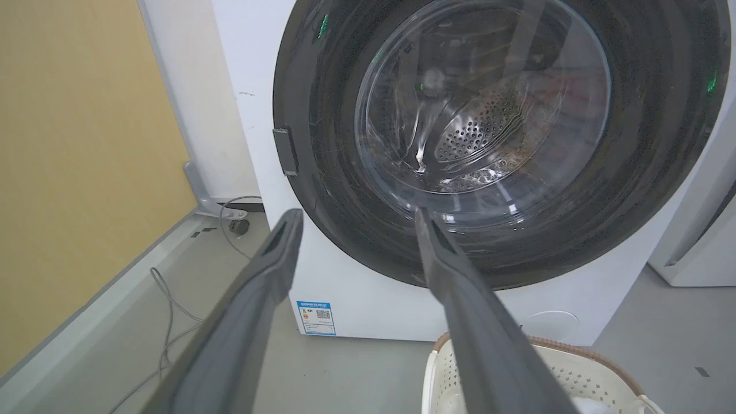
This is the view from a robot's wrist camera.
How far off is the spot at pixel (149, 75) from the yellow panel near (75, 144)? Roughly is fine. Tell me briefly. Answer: Roughly 304 millimeters.
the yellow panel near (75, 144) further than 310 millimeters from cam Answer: Yes.
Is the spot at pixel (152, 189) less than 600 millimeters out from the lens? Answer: No.
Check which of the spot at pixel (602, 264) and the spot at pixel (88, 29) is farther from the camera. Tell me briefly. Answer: The spot at pixel (88, 29) is more distant.
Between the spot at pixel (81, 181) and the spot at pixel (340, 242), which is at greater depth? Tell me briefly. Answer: I'd go with the spot at pixel (81, 181).
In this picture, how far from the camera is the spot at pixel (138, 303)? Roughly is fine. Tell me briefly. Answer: Approximately 774 millimeters.
